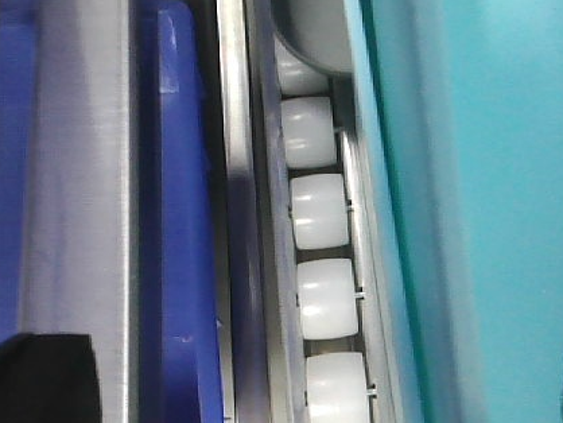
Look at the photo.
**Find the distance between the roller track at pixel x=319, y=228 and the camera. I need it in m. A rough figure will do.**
It's 0.29 m away.

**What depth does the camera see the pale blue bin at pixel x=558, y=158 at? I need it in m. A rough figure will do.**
0.20 m or so.

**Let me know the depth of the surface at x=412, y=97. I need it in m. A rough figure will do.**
The surface at x=412, y=97 sits about 0.13 m away.

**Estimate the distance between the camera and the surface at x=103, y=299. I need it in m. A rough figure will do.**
Looks like 0.24 m.

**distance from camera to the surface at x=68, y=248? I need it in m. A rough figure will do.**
About 0.24 m from the camera.

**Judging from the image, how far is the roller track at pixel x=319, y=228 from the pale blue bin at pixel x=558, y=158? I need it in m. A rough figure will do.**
Estimated: 0.11 m.

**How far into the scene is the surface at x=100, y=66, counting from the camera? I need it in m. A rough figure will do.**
Approximately 0.26 m.

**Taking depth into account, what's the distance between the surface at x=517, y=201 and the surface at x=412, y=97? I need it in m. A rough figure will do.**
The distance is about 0.09 m.

